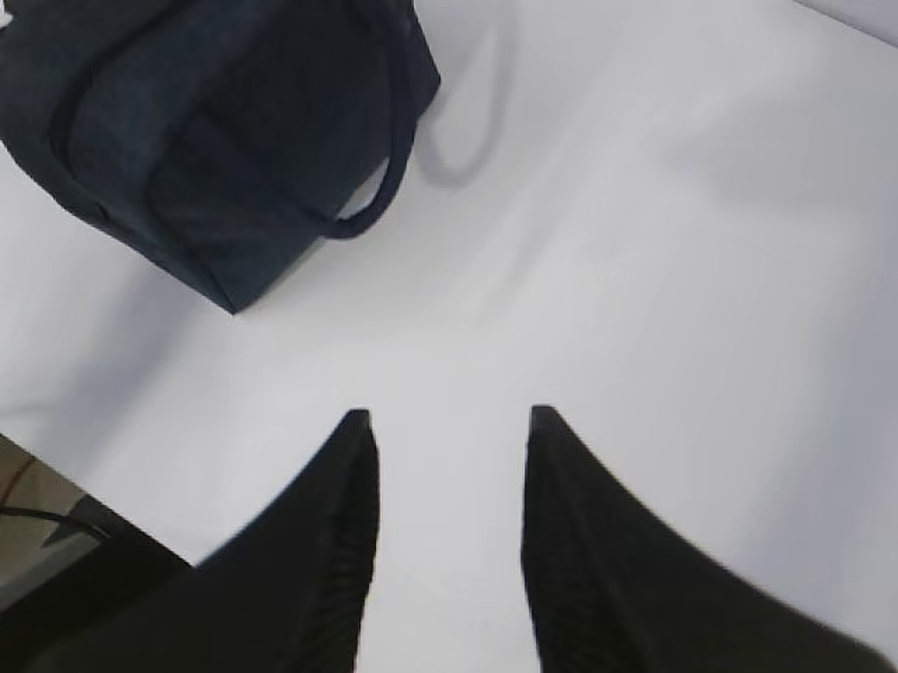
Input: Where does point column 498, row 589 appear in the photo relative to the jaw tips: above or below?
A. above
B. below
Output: B
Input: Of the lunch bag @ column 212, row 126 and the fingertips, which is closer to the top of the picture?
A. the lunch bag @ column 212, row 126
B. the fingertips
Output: A
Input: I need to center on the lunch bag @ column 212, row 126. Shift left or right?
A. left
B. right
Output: A
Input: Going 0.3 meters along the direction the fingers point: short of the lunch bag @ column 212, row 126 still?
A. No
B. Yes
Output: A
